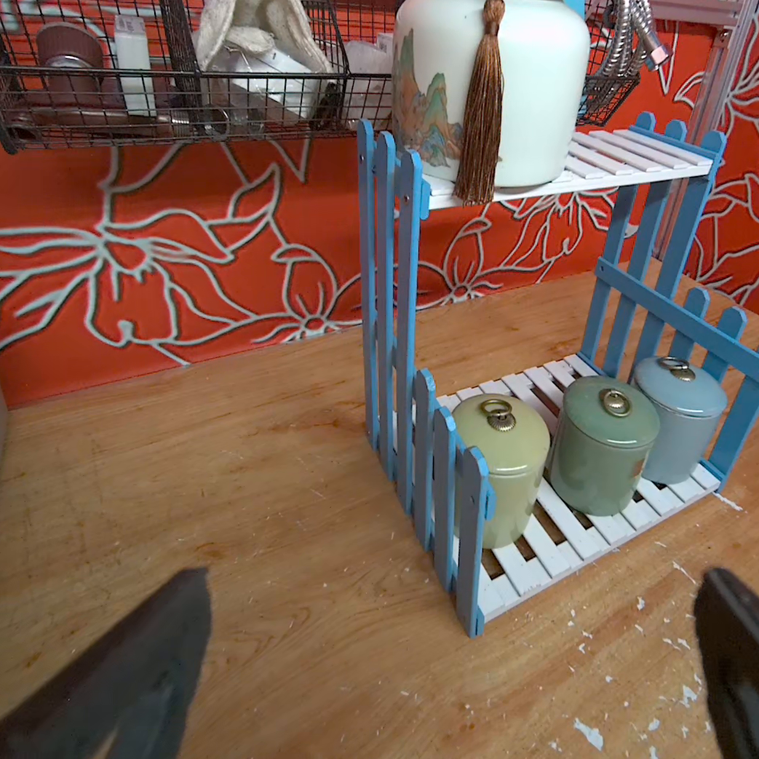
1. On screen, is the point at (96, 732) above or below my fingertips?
below
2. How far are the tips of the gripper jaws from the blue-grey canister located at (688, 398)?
39.0 cm
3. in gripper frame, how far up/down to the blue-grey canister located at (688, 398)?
16.5 cm down
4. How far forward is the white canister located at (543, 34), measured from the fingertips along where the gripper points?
24.8 cm
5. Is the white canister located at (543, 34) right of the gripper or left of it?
right
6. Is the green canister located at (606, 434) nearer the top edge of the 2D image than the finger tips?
yes
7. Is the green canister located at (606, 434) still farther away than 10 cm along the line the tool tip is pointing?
yes
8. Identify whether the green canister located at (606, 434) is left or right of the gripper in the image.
right
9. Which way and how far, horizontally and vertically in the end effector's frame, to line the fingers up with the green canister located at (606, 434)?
12.6 cm right and 16.7 cm down
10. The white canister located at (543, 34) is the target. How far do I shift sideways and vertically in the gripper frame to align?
5.4 cm right and 9.5 cm up
